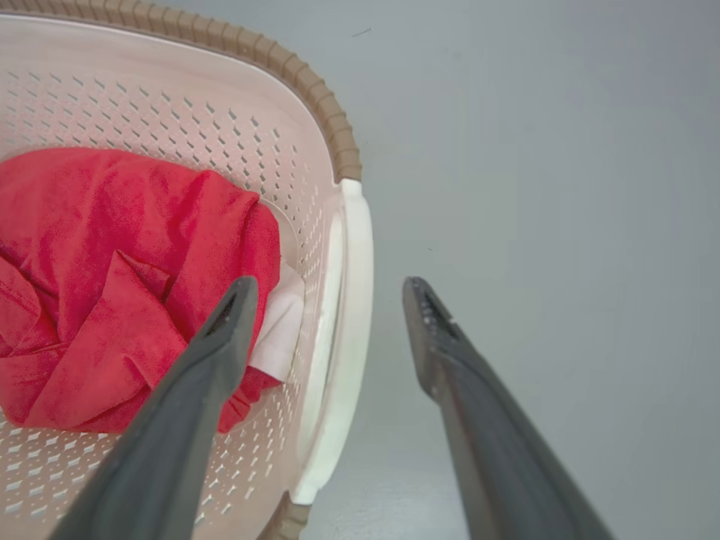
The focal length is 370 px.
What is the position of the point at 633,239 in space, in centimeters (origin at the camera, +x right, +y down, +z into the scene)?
(24.8, -2.8, 36.1)

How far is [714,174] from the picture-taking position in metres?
0.384

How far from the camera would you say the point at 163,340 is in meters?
0.203

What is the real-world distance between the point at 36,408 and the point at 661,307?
0.489 m

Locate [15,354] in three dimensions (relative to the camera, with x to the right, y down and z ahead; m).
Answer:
(-0.224, 0.055, 0.219)

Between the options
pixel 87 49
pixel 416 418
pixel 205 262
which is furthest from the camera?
pixel 416 418

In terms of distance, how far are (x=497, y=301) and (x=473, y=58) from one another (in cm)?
23.6

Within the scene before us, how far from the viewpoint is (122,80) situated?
0.192 m

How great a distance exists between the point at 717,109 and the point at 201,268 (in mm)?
521

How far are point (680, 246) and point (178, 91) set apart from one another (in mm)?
437

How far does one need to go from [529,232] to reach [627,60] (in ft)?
0.721

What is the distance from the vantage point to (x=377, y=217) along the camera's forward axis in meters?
0.332

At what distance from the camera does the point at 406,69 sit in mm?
359

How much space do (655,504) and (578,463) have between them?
7.4 cm

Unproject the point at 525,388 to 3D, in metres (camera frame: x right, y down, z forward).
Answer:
(0.136, 0.097, 0.323)

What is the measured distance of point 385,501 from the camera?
0.294 m

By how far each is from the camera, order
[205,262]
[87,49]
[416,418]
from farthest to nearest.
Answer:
[416,418]
[205,262]
[87,49]

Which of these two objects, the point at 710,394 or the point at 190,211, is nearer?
the point at 190,211

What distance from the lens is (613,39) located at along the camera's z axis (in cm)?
39.5

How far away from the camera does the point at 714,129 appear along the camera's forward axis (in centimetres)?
39.3

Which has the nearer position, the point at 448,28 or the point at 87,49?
the point at 87,49

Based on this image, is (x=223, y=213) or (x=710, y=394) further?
(x=710, y=394)

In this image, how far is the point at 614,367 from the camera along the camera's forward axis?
336mm
